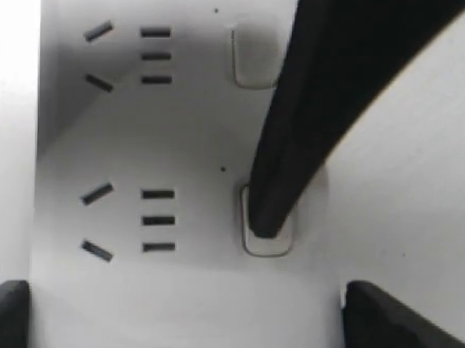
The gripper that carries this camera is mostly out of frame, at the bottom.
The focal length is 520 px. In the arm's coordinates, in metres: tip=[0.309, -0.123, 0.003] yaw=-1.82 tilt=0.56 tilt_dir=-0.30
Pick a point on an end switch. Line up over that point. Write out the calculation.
End switch: at (269, 243)
Spot straight below the gripper: (191, 339)
Gap right in the picture ≈ 0.017 m
Gap up in the picture ≈ 0.022 m
Picture right, in the arm's axes = (cos(yaw), sin(yaw)) = (cos(-1.82), sin(-1.82)) = (-0.247, -0.969)
Picture up, in the arm's axes = (-sin(yaw), cos(yaw)) = (0.969, -0.247)
Move = gap right · picture right + gap up · picture up = 0.017 · (-0.247, -0.969) + 0.022 · (0.969, -0.247) = (0.017, -0.022) m
Goal = tip + move = (0.309, -0.123) + (0.017, -0.022) = (0.326, -0.145) m
Length of the move = √(0.017² + (-0.022)²) = 0.028 m
Lined up before moving (within 0.02 m)? 0.028 ≥ 0.02, so no
